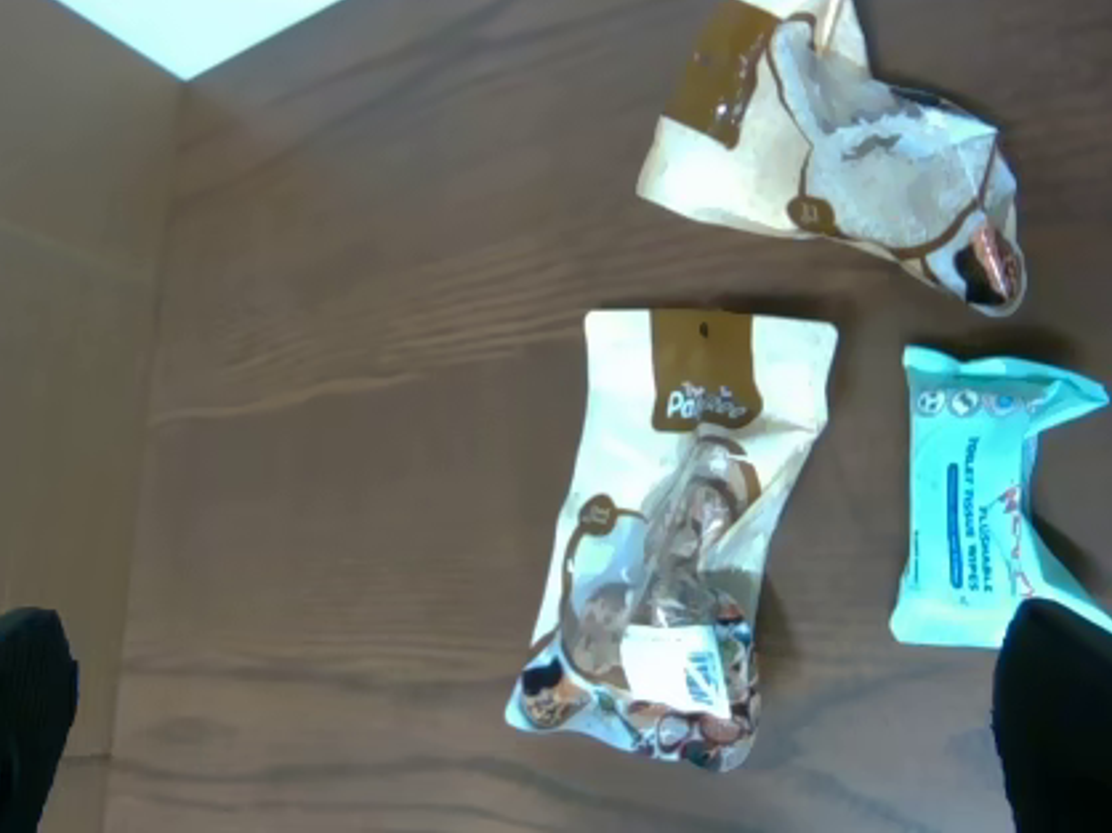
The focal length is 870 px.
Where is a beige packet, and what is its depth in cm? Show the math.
Location: (706, 384)
Opposite edges: (629, 750), (718, 311)
Apparent size = √((718 - 629)² + (750 - 311)²) = 448 px
True size ≈ 21.4 cm
Distance = focal length × true size / apparent size = 870 × 21.4 / 448 = 41.6 cm
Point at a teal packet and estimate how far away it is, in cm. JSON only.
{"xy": [985, 403], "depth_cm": 34.7}
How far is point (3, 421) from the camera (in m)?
0.63
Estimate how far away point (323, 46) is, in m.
0.72
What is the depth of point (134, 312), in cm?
73.6
